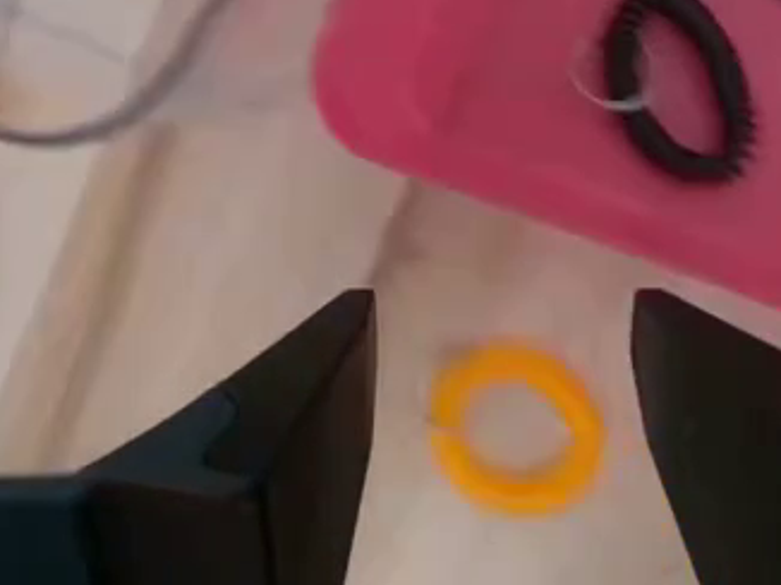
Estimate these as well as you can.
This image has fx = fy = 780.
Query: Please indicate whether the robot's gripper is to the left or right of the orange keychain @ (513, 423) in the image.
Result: left
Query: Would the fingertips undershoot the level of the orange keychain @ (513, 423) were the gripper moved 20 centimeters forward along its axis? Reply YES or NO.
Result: NO
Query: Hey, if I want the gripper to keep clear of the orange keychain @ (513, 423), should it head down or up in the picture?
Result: up
